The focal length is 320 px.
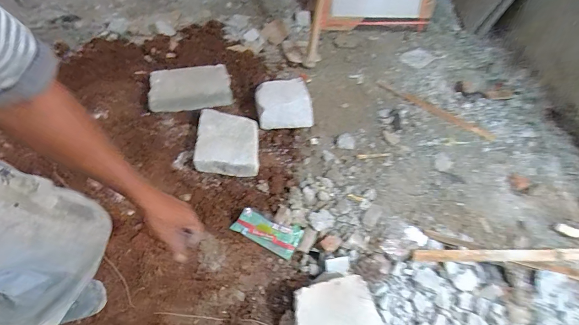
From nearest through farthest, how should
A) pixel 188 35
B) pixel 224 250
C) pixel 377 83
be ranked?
pixel 224 250 < pixel 377 83 < pixel 188 35

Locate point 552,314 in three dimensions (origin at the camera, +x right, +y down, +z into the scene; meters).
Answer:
(0.716, 0.414, 0.858)

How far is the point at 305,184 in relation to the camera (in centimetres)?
110.7

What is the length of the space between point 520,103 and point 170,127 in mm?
1462

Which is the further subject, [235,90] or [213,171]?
[235,90]

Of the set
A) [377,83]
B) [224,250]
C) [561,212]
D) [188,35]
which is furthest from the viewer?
[188,35]

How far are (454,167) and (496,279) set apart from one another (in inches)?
16.07

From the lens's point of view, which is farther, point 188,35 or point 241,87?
point 188,35

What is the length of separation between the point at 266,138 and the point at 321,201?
329 mm

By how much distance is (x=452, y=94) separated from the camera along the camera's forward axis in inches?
55.71

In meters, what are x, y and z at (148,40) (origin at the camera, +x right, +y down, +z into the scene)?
(-0.667, -0.577, 1.535)

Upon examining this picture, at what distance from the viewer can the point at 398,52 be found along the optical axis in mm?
1613

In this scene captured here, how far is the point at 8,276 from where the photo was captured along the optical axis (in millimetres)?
552

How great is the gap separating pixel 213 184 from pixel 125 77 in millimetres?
726

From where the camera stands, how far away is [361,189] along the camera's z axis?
1092 mm

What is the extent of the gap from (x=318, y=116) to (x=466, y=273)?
0.754 meters

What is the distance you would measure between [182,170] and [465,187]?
3.237ft

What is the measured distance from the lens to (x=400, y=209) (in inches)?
41.60

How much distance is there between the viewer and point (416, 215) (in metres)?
1.053

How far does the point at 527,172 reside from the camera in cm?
114.5

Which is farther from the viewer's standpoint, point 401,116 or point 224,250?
point 401,116

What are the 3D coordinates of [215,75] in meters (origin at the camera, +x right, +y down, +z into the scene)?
(-0.312, -0.368, 1.362)

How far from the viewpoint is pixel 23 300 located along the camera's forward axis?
0.617 meters
